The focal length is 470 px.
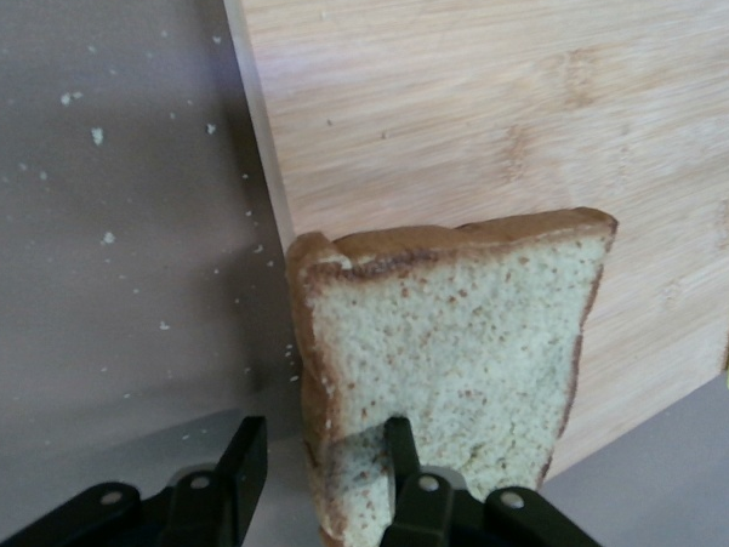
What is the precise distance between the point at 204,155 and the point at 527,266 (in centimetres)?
10.2

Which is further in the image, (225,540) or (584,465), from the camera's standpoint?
(584,465)

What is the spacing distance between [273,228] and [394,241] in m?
0.04

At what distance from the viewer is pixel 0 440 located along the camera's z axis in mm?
130

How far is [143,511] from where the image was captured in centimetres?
11.1

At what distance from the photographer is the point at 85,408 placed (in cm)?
13.8

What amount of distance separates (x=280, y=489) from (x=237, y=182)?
12.0 centimetres

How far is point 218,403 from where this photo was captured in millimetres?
156

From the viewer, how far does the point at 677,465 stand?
13.03 inches

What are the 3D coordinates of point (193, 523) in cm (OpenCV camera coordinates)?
(-3.6, 5.3, 9.7)

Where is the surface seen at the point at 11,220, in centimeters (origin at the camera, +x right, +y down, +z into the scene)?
(-8.7, -1.3, 11.4)

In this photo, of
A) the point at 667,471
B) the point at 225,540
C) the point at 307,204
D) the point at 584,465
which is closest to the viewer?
the point at 225,540

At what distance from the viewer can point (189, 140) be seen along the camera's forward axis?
0.411ft

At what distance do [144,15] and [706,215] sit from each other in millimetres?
241

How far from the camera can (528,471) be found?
0.623ft

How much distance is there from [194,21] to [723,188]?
0.23m

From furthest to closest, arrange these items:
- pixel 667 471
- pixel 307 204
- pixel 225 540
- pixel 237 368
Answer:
pixel 667 471 → pixel 237 368 → pixel 307 204 → pixel 225 540

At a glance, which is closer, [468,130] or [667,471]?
[468,130]

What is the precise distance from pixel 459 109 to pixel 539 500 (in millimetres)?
108

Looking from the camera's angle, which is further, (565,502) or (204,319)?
(565,502)

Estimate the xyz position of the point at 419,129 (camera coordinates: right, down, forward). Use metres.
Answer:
(0.016, -0.042, 0.138)

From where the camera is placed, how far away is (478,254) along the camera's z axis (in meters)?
0.14

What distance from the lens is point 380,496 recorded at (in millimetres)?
158
